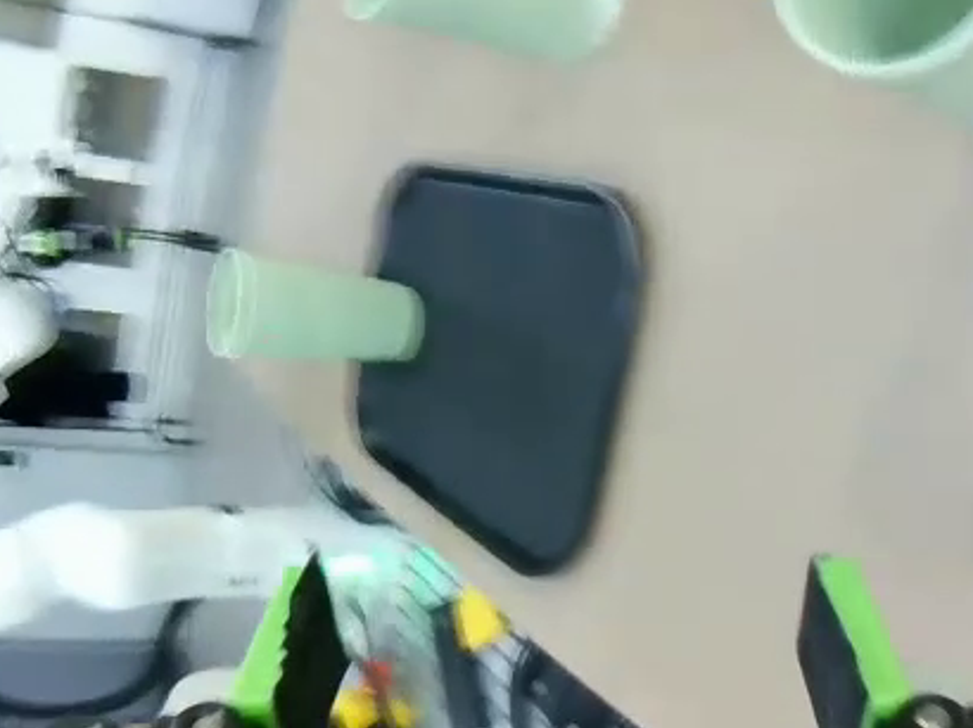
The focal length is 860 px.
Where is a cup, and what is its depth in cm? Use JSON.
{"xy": [271, 309], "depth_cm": 62.8}
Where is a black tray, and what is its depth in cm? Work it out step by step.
Location: (497, 420)
Opposite edges: (470, 533), (523, 179)
Apparent size = √((523 - 470)² + (533 - 179)²) = 358 px
Real size ≈ 26.1 cm
Distance from the camera = focal length × real size / apparent size = 860 × 26.1 / 358 = 62.7 cm
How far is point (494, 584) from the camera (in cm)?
61.6
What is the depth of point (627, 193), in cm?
53.6
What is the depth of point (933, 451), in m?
0.37
